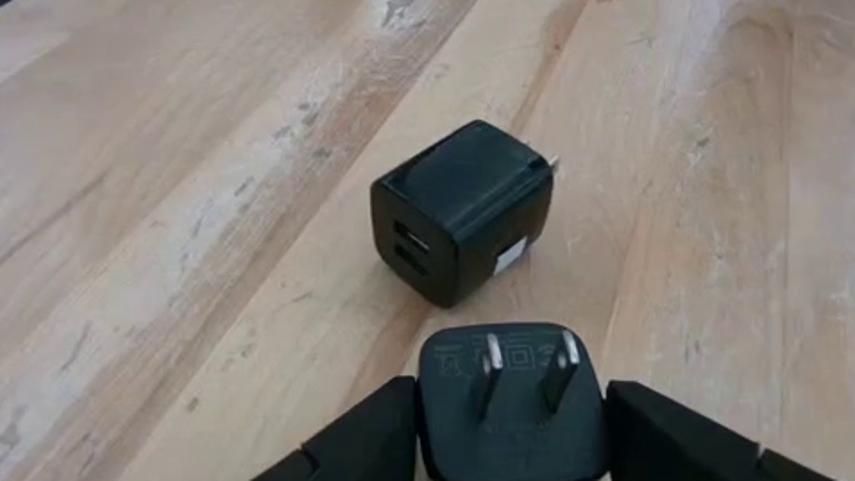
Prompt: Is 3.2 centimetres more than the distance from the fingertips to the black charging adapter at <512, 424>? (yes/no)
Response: yes

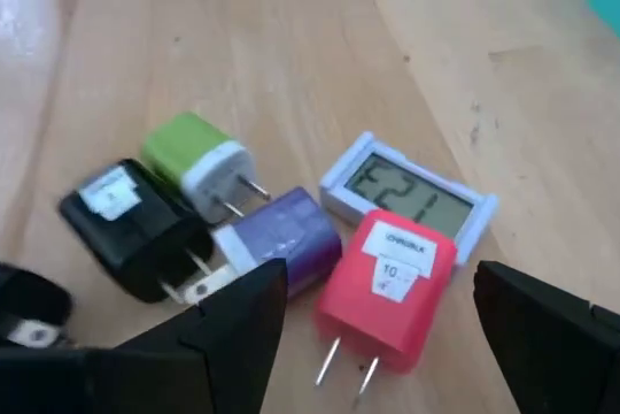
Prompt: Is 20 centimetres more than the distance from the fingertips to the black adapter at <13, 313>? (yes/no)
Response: yes

